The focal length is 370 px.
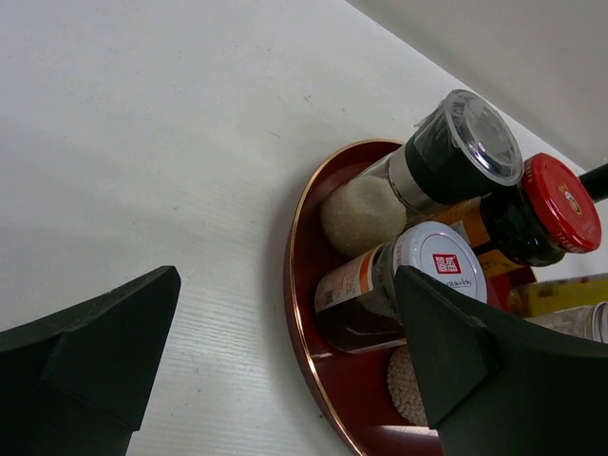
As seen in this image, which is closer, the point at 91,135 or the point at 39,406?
the point at 39,406

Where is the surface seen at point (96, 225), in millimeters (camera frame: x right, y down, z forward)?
(-115, -4, 212)

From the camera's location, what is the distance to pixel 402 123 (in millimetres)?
423

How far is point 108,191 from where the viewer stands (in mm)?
223

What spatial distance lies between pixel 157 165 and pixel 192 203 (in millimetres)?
34

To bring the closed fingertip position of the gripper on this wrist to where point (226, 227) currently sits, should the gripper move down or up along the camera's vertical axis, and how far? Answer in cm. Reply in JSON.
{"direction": "up", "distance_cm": 2.1}

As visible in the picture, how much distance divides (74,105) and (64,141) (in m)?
0.03

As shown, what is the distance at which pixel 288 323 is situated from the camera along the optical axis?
0.801 feet

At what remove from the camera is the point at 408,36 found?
0.53 metres

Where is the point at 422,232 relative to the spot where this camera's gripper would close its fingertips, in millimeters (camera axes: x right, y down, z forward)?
(72, -17, 50)

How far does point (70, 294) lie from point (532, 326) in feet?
0.67

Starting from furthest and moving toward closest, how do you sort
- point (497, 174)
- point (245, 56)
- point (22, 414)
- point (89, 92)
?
point (245, 56), point (89, 92), point (497, 174), point (22, 414)

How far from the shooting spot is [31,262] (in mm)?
189

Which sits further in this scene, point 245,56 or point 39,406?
point 245,56

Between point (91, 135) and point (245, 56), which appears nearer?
point (91, 135)

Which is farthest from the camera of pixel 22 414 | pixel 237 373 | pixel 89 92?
pixel 89 92

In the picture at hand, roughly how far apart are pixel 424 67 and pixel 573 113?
0.29 m

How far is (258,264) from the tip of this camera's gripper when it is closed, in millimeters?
109

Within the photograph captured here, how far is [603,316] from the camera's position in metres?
0.17

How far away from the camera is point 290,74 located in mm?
354

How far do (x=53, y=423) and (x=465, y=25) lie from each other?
610 mm

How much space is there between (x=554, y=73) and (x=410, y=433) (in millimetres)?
566

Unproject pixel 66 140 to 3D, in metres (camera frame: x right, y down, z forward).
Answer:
(-0.139, -0.056, 0.222)

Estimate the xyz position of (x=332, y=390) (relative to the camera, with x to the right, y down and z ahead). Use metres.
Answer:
(0.024, 0.104, 0.243)

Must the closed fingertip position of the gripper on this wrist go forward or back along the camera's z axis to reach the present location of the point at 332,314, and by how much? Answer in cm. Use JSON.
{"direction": "forward", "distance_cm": 8.7}

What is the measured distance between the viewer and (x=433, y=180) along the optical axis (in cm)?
21.2

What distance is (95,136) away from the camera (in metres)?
0.23
